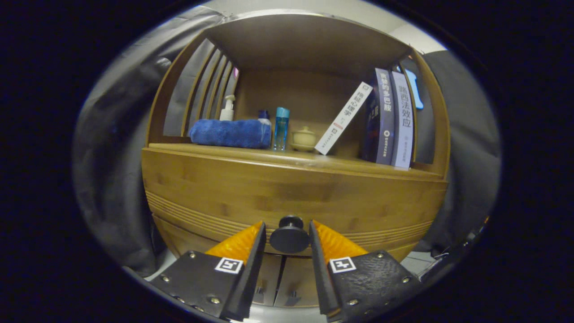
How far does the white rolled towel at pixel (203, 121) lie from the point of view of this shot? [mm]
No white rolled towel visible
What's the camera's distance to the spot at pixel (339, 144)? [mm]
486 millimetres
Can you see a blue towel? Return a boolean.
True
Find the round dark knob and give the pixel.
(289, 233)
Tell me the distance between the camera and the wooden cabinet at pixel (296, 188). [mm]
145 millimetres
